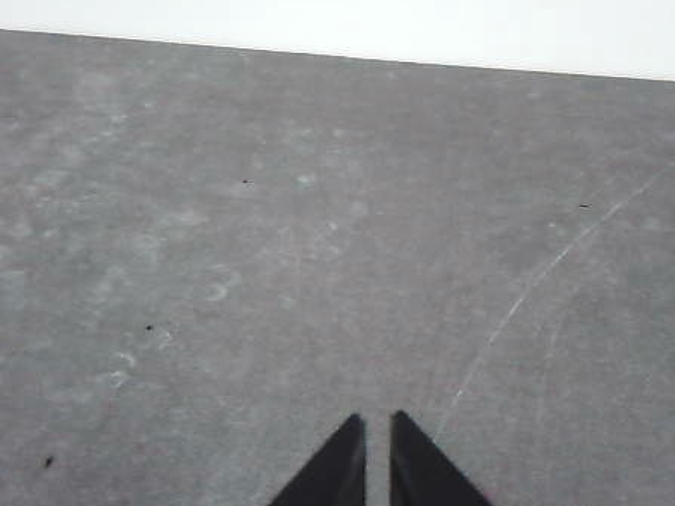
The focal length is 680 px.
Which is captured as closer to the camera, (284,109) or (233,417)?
(233,417)

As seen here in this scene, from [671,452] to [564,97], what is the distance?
1.395ft

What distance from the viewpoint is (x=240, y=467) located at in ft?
0.85

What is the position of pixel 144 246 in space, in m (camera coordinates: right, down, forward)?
(-0.107, -0.003, 0.384)

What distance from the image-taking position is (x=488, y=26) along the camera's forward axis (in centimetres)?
64.8

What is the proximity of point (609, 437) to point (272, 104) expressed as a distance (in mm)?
395

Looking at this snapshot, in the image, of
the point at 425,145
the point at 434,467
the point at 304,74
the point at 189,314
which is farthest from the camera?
the point at 304,74

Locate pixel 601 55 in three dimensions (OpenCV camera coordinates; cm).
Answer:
(25.2, -18.9, 64.6)

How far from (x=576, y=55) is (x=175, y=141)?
1.282 feet

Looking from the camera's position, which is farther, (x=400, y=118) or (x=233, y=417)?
(x=400, y=118)

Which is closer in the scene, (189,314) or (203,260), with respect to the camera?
(189,314)

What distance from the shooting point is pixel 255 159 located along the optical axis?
48.4 centimetres

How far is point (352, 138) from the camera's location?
523 mm

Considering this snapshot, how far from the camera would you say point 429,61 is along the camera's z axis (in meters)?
0.68

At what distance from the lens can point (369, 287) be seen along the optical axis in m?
0.36

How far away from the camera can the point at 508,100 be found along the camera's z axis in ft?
2.00

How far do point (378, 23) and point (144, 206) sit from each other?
0.34 meters

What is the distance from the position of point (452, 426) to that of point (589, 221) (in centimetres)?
21.1

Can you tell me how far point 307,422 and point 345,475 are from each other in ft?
0.61

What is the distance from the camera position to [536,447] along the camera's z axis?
0.885ft

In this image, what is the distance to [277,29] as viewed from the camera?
672 millimetres

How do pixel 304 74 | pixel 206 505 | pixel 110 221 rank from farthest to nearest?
1. pixel 304 74
2. pixel 110 221
3. pixel 206 505

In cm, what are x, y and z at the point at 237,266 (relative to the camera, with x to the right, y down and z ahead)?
(-5.4, 0.7, 37.1)
